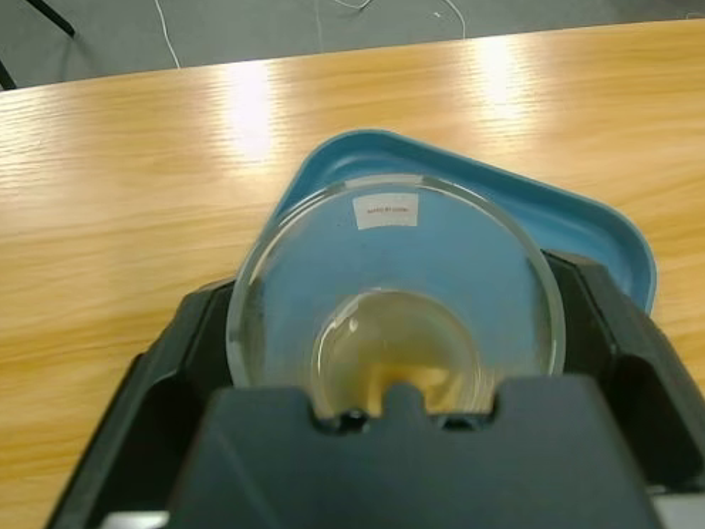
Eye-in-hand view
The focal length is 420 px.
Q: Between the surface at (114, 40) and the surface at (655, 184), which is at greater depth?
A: The surface at (114, 40)
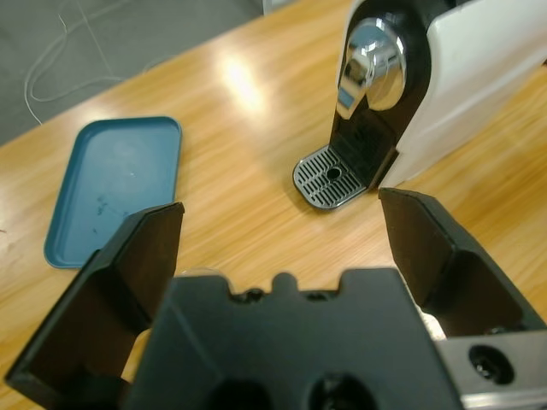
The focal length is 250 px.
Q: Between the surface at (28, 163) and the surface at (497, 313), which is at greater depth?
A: The surface at (28, 163)
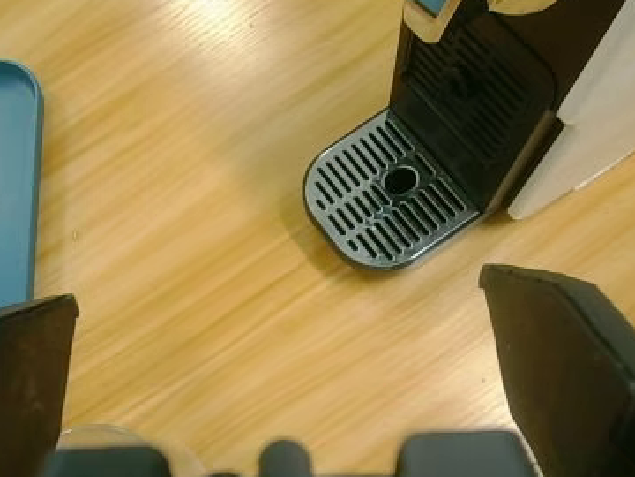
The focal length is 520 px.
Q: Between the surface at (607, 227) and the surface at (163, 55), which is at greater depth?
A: The surface at (163, 55)
